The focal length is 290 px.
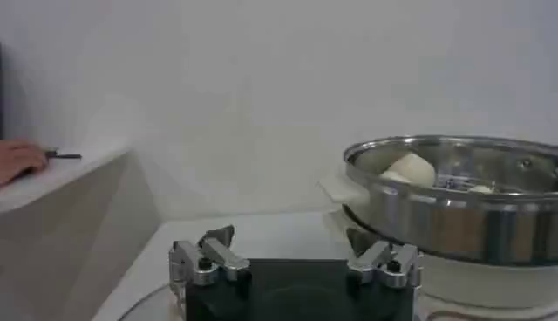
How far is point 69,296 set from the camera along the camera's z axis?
32.60 inches

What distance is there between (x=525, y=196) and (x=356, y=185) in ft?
0.519

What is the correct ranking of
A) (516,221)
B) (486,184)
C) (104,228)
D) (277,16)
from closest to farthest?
1. (516,221)
2. (486,184)
3. (277,16)
4. (104,228)

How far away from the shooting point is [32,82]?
66.3cm

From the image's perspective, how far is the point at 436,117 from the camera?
0.693 metres

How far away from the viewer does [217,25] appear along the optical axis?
63.5 cm

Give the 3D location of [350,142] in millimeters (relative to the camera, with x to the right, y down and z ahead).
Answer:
(182, -45, 711)

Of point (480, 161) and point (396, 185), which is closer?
point (396, 185)

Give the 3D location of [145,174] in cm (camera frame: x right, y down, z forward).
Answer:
(-33.5, 3.3, 72.9)

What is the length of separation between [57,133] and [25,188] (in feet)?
1.119

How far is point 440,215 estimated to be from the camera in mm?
272

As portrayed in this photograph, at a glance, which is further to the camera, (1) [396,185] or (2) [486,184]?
(2) [486,184]

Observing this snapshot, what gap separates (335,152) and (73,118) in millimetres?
640

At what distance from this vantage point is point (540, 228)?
25.1cm

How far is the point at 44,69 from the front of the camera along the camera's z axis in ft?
2.150

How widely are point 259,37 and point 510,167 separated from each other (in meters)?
0.531

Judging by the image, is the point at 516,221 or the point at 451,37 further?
the point at 451,37

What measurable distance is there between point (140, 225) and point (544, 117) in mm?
1052

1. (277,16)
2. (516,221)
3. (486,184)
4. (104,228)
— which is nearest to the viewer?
(516,221)

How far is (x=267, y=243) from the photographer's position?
615 millimetres

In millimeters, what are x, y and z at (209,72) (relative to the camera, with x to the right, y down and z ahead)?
(-156, -203, 662)

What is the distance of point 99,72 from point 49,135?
0.207m

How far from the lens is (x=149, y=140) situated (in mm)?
705
